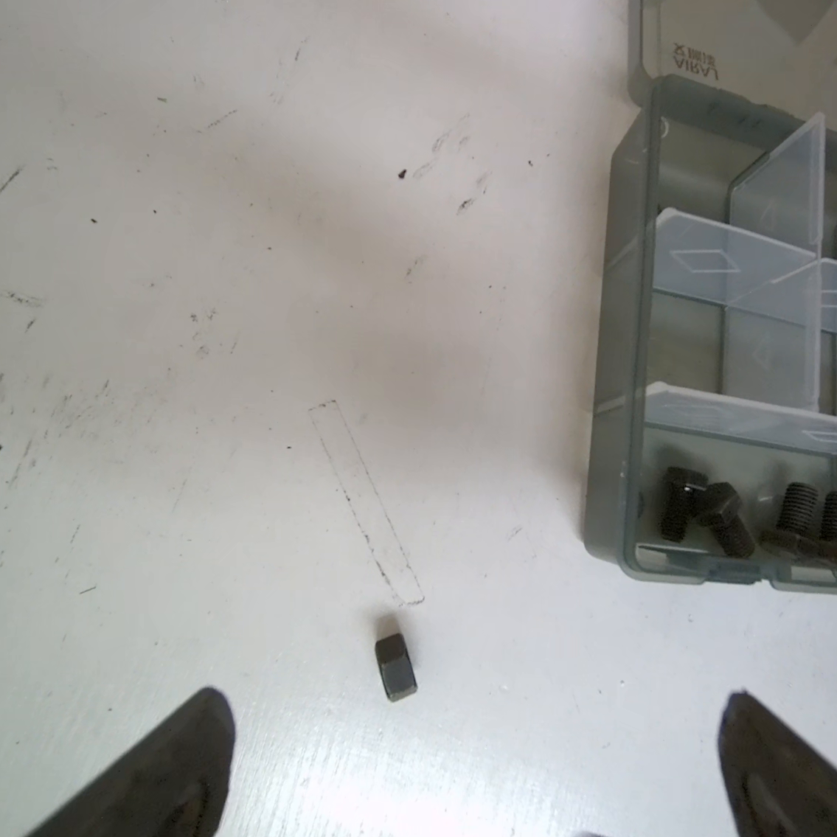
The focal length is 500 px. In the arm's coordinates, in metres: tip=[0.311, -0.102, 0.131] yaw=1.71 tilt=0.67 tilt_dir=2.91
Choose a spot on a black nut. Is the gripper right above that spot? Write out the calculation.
Black nut: at (396, 669)
Where the gripper would land: (398, 611)
Offset right in the picture ≈ -0.002 m
Offset up in the picture ≈ -0.017 m
Picture right, in the arm's axes = (cos(yaw), sin(yaw)) = (cos(1.71), sin(1.71)) = (-0.139, 0.990)
Picture up, in the arm's axes = (-sin(yaw), cos(yaw)) = (-0.990, -0.139)
Move = offset right * picture right + offset up * picture up = -0.002 * (-0.139, 0.990) + (-0.017) * (-0.990, -0.139) = (0.017, 0.000) m
New position = tip + move = (0.311, -0.102) + (0.017, 0.000) = (0.328, -0.102) m
Length of the move = sqrt(0.017^2 + 0.000^2) = 0.017 m
Lined up (within 0.02 m)? 0.017 < 0.02, so yes
